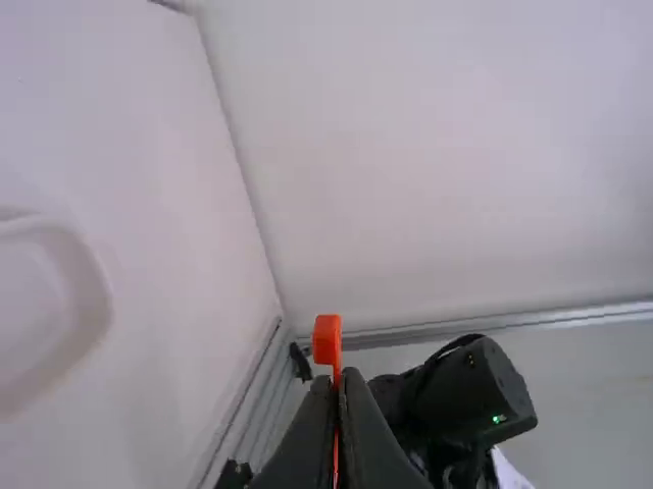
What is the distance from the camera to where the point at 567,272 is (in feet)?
2.955

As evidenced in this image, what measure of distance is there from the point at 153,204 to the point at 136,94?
0.164m

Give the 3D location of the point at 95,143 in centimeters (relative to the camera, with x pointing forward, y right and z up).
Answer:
(48.4, -29.5, 13.0)

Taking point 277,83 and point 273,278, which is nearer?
point 277,83

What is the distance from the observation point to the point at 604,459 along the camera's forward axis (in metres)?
0.774

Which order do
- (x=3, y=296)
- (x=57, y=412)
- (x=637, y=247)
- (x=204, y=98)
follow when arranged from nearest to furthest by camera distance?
(x=3, y=296)
(x=57, y=412)
(x=204, y=98)
(x=637, y=247)

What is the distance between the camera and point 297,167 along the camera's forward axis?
0.897 meters

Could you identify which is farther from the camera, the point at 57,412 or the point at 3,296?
the point at 57,412

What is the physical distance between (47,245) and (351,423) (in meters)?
0.427

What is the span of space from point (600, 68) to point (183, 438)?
3.141 feet

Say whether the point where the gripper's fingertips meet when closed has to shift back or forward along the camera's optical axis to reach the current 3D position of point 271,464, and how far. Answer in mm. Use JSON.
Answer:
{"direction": "back", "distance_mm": 39}

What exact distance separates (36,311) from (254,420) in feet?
1.431

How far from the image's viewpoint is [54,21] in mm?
453

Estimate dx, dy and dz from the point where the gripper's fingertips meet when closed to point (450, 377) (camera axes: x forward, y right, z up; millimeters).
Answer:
(169, 76, -52)

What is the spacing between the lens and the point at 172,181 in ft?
2.089

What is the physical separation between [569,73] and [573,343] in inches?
23.27

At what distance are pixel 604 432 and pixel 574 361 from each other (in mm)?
154

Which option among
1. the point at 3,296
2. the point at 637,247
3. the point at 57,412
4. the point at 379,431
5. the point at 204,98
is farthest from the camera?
the point at 637,247

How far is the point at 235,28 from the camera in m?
0.810

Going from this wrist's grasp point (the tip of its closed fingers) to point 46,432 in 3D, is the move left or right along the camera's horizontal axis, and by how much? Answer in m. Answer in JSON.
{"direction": "left", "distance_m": 0.270}

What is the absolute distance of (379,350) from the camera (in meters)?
1.006

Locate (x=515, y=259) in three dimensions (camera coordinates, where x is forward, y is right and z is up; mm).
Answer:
(905, 411, -25)

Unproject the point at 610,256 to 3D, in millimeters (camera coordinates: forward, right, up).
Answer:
(872, 609, -17)

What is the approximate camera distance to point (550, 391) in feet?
2.870

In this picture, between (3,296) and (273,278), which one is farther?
(273,278)

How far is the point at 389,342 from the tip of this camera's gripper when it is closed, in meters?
0.940

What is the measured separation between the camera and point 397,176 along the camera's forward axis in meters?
0.872
